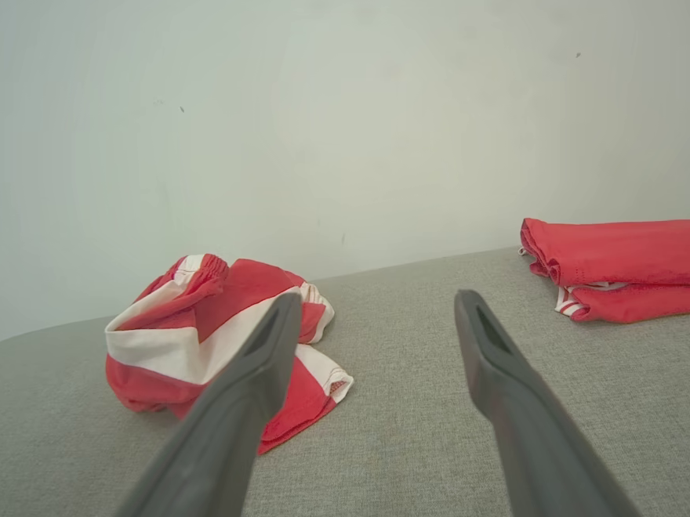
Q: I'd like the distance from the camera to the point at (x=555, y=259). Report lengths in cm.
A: 30.7
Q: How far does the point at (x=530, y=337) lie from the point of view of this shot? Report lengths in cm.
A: 27.1
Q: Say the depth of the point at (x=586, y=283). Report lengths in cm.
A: 27.9
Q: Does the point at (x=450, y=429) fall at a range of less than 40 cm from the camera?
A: yes
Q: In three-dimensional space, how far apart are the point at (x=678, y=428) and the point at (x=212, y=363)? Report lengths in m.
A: 0.282
